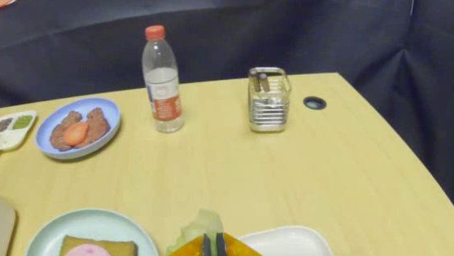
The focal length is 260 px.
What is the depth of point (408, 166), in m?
0.389
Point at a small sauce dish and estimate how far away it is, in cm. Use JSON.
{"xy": [9, 132], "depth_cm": 49.6}
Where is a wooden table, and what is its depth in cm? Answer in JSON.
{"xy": [261, 176], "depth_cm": 40.7}
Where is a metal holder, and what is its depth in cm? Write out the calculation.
Pixel: (268, 99)
Endpoints: (248, 99), (289, 99)
Apparent size = 289 − 248 = 41 px
Real size ≈ 7.7 cm
Depth = focal length × real size / apparent size = 260 × 7.7 / 41 = 48.8 cm
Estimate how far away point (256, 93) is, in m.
0.471
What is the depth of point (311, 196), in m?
0.363
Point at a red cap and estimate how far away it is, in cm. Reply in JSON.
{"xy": [155, 33], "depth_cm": 39.7}
